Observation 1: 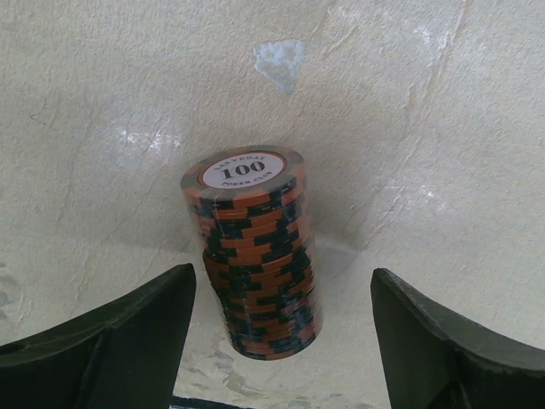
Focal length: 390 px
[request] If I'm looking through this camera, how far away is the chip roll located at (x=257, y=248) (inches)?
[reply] 4.5 in from the camera.
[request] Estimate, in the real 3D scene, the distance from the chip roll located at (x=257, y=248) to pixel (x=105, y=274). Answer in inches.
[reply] roughly 3.5 in
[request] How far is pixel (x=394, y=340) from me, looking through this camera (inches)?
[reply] I'd say 4.2 in.
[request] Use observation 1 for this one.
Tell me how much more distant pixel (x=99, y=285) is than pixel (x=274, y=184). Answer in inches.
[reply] It's 2.5 in deeper.
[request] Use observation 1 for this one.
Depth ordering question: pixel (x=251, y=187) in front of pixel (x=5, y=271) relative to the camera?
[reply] Yes
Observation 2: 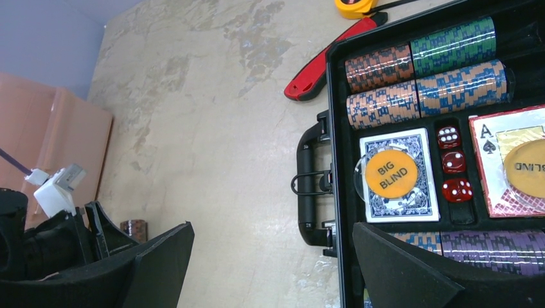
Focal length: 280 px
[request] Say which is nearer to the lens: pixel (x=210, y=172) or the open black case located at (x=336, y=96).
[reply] The open black case located at (x=336, y=96), it seems.
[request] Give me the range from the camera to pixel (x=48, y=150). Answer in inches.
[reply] 20.0 in from the camera.
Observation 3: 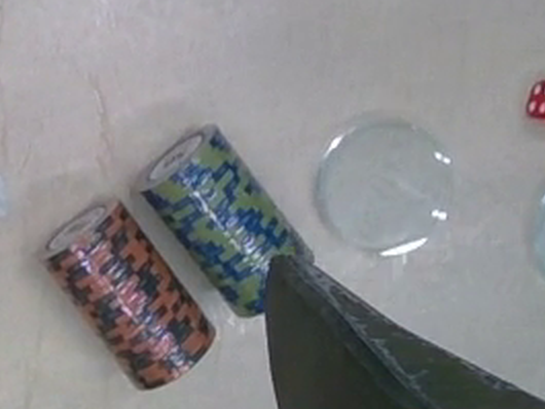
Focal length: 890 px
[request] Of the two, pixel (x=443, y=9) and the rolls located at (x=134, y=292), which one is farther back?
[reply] Pixel (x=443, y=9) is farther.
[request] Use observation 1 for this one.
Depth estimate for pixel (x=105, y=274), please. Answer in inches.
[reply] About 6.7 in.
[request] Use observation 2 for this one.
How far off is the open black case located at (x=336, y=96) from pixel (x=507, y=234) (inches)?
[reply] Close to 7.7 in.
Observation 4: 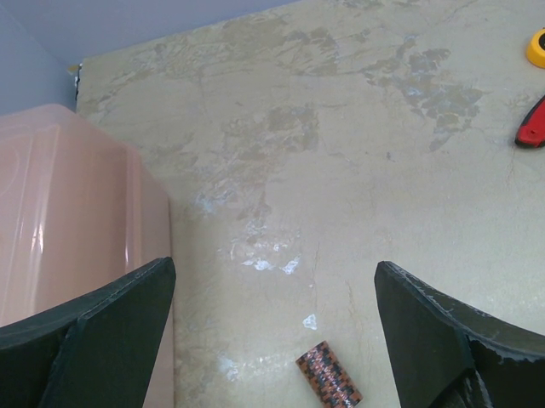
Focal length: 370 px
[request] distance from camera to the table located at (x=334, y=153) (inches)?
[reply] That's 19.6 in.
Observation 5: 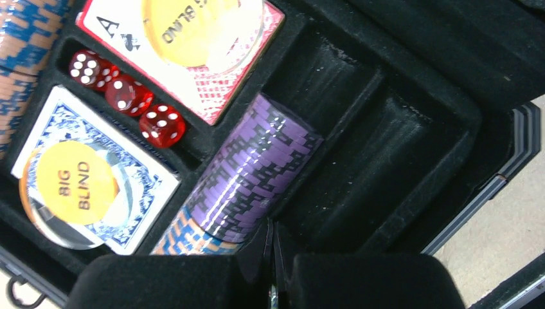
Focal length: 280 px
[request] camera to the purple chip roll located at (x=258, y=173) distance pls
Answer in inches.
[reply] Roughly 5.0 in from the viewpoint.
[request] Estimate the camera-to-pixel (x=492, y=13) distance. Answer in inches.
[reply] The camera is 3.5 in from pixel (x=492, y=13).
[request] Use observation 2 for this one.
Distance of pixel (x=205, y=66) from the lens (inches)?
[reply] Looks like 20.3 in.
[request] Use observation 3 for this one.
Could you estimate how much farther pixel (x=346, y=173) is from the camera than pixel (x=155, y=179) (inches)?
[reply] About 2.1 in.
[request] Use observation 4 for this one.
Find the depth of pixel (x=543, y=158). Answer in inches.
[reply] 16.9 in.
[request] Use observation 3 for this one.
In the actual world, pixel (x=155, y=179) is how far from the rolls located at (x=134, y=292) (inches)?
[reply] Estimated: 1.7 in.
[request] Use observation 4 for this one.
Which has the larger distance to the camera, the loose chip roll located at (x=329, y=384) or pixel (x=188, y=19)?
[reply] Pixel (x=188, y=19).
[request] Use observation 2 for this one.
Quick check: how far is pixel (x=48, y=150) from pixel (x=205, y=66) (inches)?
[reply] Roughly 12.9 in in a straight line.
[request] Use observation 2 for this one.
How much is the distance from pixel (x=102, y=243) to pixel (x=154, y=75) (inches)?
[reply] Around 14.5 in.
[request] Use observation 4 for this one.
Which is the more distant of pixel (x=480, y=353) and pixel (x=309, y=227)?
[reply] Pixel (x=309, y=227) is deeper.
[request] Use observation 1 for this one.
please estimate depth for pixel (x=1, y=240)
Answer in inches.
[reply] Approximately 6.5 in.
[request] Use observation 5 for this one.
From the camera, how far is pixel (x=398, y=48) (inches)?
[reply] It's 4.4 in away.
